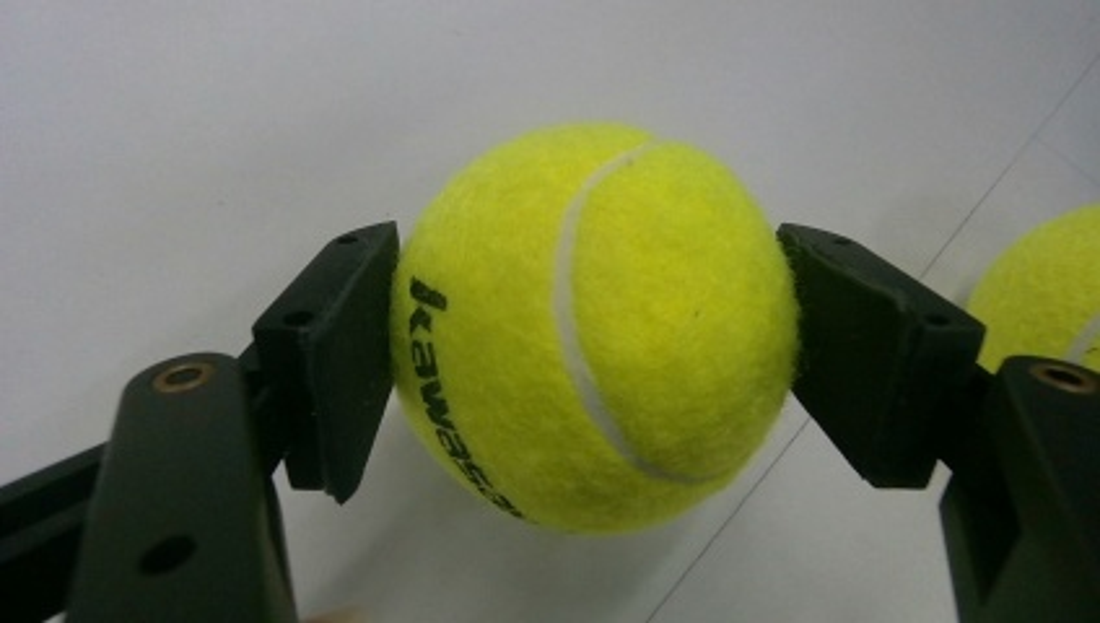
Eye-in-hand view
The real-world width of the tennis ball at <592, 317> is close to 0.07 m.
